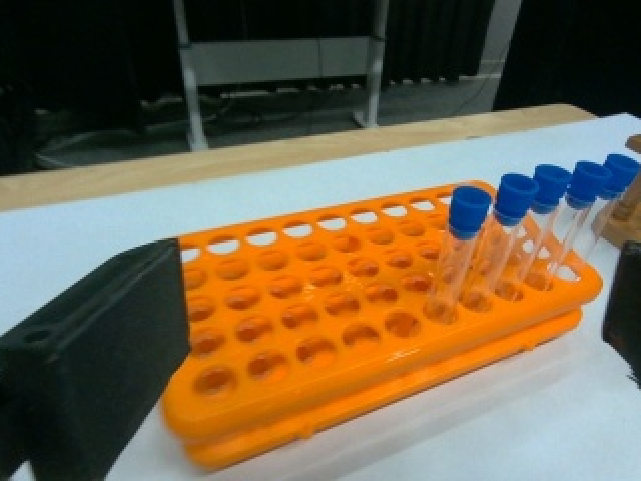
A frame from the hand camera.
(1) What's the blue cap near (471,199)'s width?
Solution: 0.6 inches.
(2) Which lies at the greater depth: the orange rack near (317,343) or the brown wooden tube rack near (639,223)?
Solution: The brown wooden tube rack.
(3) Sanity check: how long is the blue cap near (471,199) really?
Solution: 0.9 inches.
